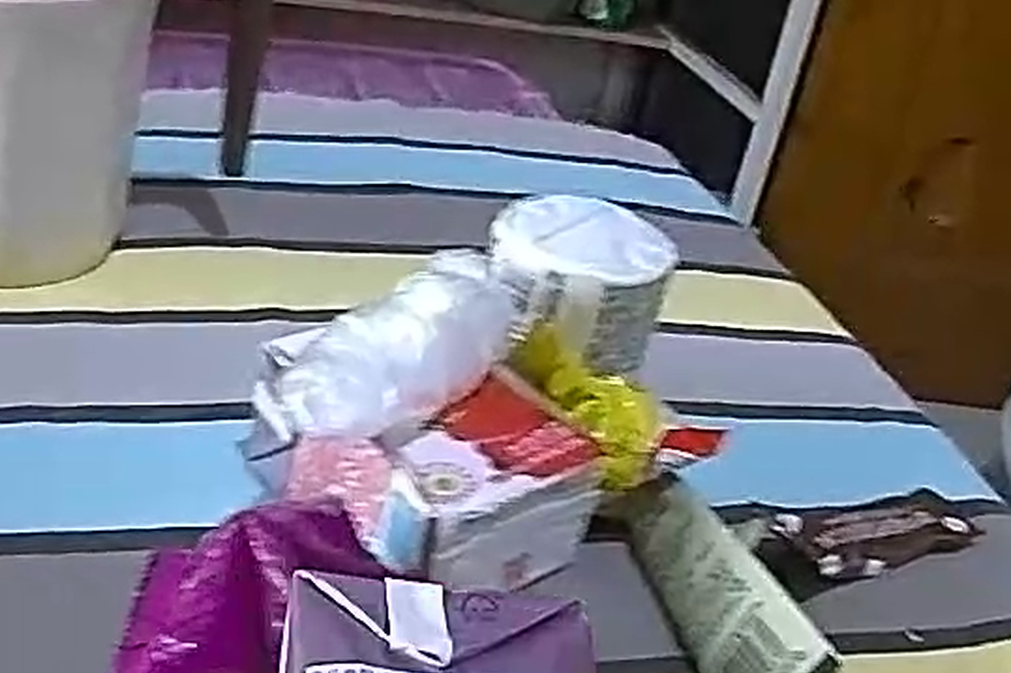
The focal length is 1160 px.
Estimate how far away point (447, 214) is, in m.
0.44
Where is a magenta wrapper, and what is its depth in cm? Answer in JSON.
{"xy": [197, 615], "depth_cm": 20.7}
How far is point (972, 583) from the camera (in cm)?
31.4
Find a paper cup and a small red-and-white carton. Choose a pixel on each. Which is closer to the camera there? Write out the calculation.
Paper cup: at (584, 280), depth: about 28.6 cm
Small red-and-white carton: at (492, 493), depth: about 24.7 cm
Compare the depths: 24.7 < 28.6
Closer to the camera: small red-and-white carton
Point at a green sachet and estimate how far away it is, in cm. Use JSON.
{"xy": [736, 636], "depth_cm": 25.1}
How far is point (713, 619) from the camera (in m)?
0.26
